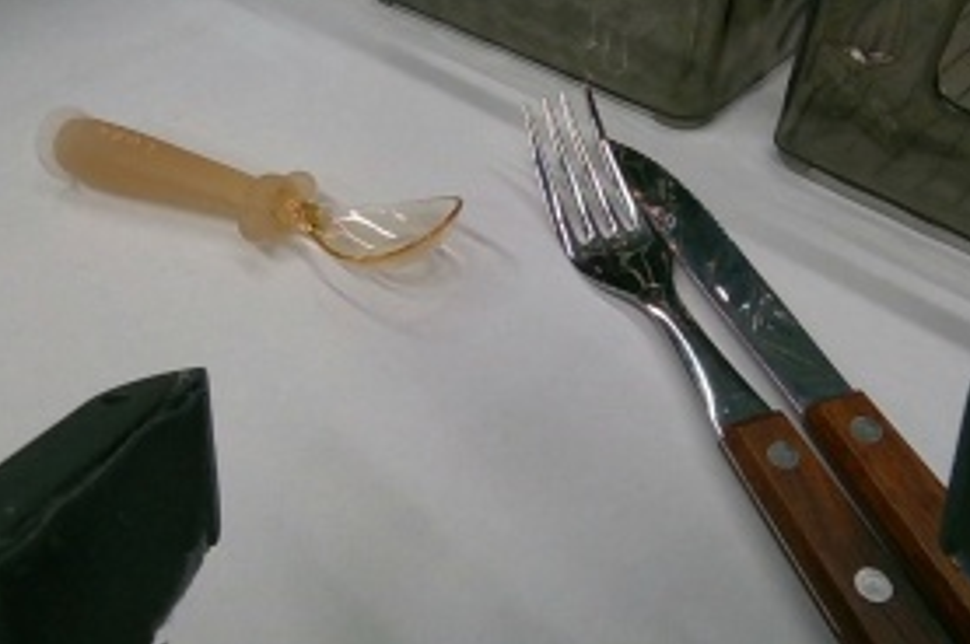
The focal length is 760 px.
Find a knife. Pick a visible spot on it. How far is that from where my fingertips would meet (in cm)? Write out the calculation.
Where the fingertips would meet: pixel (560, 384), depth ~ 11.2 cm
Knife: pixel (894, 488), depth ~ 13.4 cm
Forward = object depth - fingertip depth = 13.4 - 11.2 = 2.2 cm
Right of the fingertips ~ 6.1 cm
Down from the fingertips ~ 2.0 cm
Distance = sqrt(forward**2 + right**2 + down**2) = sqrt(2.2**2 + 6.1**2 + 2.0**2) = 6.8 cm
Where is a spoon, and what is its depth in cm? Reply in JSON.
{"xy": [99, 155], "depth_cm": 20.9}
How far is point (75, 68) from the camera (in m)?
0.268
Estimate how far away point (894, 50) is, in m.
0.170
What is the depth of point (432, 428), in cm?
15.8
